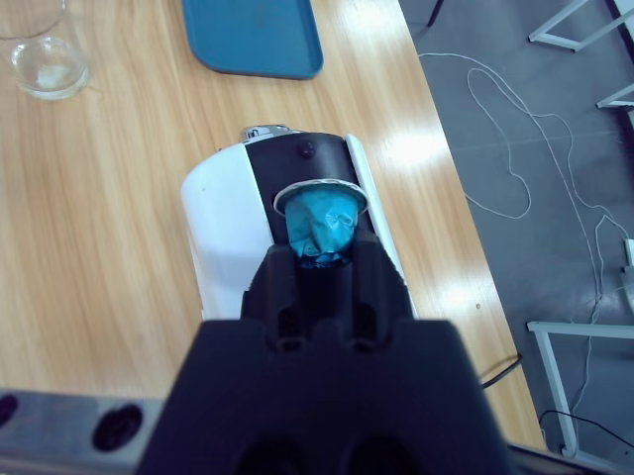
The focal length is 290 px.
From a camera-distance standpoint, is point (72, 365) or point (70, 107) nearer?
point (72, 365)

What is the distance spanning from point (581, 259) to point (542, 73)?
139.5 cm

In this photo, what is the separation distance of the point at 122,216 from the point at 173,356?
0.476 ft

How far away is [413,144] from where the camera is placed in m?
0.45

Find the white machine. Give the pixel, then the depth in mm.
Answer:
(233,223), 124 mm

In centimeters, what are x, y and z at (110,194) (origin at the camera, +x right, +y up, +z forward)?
(-20.8, 5.6, 28.4)

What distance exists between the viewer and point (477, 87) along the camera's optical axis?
1.79 meters

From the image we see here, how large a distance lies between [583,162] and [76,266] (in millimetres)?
2961

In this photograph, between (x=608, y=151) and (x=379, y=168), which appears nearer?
(x=379, y=168)

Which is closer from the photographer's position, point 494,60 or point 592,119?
point 494,60

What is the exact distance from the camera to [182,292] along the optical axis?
0.29m

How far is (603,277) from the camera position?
2.02 metres

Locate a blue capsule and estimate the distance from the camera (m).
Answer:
[324, 231], 0.104 m

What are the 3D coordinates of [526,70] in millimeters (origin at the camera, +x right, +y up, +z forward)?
(1430, 1287, 2055)

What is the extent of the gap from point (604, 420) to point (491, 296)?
2.26 metres

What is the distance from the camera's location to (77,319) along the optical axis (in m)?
0.26

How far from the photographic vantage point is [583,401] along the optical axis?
5.690 ft

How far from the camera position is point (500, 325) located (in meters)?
0.46

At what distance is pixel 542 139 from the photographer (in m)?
1.98
